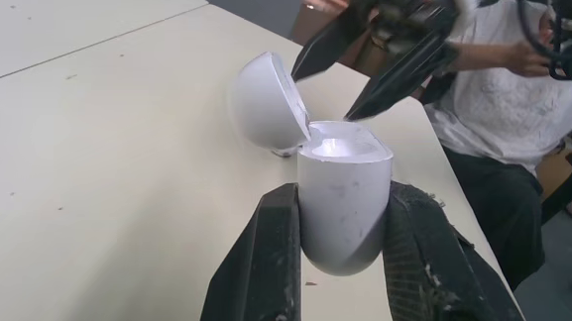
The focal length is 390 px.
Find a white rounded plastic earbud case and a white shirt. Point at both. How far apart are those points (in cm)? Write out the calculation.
White rounded plastic earbud case: pixel (343, 160), depth ≈ 8.0 cm
White shirt: pixel (500, 115), depth ≈ 100.0 cm
Offset in the image plane ≈ 50.1 cm
Depth offset = 100.0 − 8.0 = 92.0 cm
Distance = √(offset in the image plane² + depth offset²) = √(50.1² + 92.0²) = 104.8 cm
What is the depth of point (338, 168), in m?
0.08
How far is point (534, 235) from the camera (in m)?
0.93
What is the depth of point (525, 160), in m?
1.01
